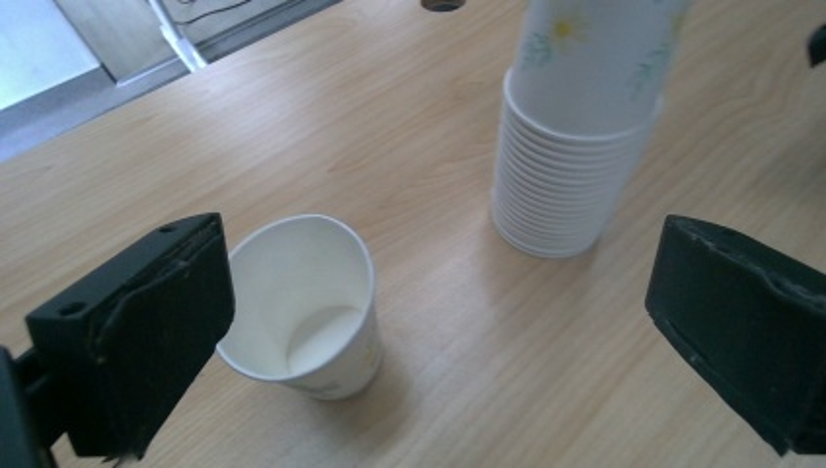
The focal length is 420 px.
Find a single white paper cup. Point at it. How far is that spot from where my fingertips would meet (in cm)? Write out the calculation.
Where the fingertips would meet: pixel (450, 241), depth ~ 11.2 cm
Single white paper cup: pixel (306, 305), depth ~ 25.2 cm
Forward = object depth - fingertip depth = 25.2 - 11.2 = 14.0 cm
Right of the fingertips ~ -7.3 cm
Down from the fingertips ~ 4.0 cm
Total distance = sqrt(forward**2 + right**2 + down**2) = sqrt(14.0**2 + (-7.3)**2 + 4.0**2) = 16.3 cm
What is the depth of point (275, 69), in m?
0.404
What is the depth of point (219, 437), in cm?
22.0
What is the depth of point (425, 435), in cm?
21.2
